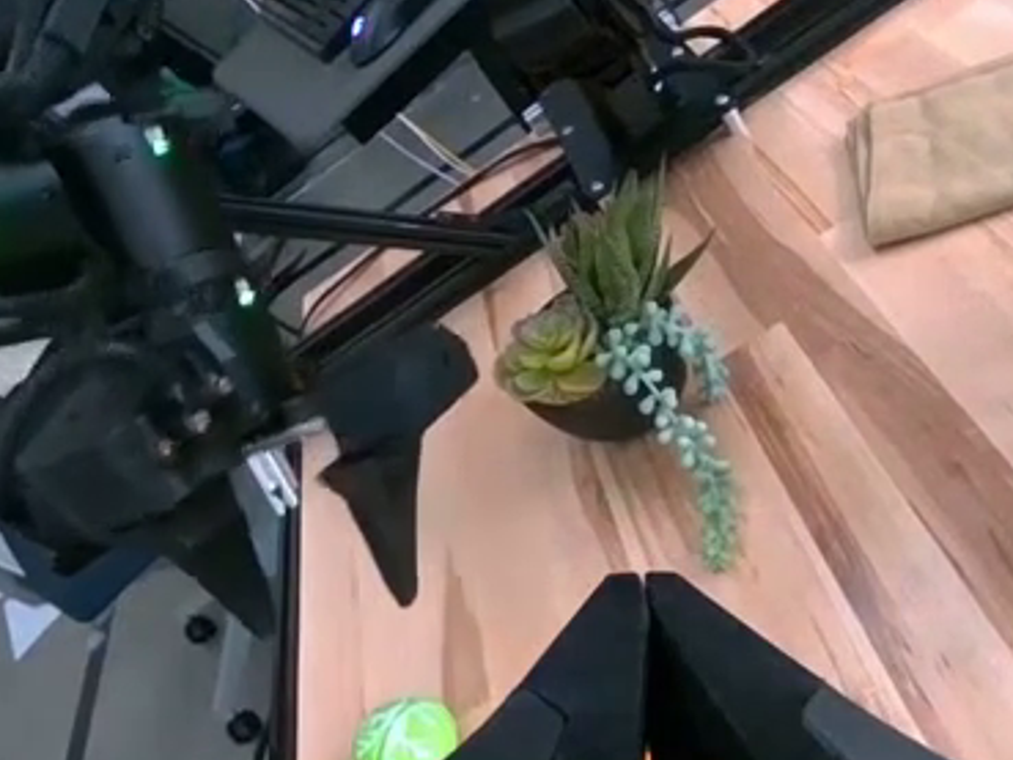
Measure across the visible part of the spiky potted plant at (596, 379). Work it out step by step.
Actual size ≈ 11.7 cm
Edges: (507, 386), (726, 370)
Size in pixels = sqrt((726 - 507)^2 + (386 - 370)^2) = 220 px
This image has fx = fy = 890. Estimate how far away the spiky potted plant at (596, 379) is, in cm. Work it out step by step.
Distance = focal length * actual size / size in pixels = 890 * 11.7 / 220 = 47.3 cm
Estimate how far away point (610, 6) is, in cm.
59.0
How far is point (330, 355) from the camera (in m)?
0.754
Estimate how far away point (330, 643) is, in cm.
55.9
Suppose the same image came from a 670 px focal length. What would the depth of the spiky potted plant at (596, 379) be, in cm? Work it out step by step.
Distance = focal length * actual size / size in pixels = 670 * 11.7 / 220 = 35.6 cm
